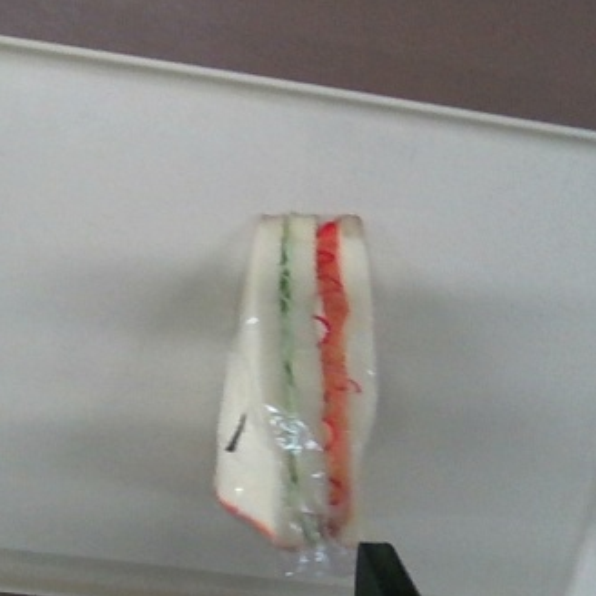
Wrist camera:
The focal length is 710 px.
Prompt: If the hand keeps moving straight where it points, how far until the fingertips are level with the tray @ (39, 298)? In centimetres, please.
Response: The tray @ (39, 298) is 18 cm ahead.

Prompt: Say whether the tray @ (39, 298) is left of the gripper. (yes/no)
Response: Yes.

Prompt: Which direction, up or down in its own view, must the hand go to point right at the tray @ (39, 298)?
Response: Up, in the camera frame.

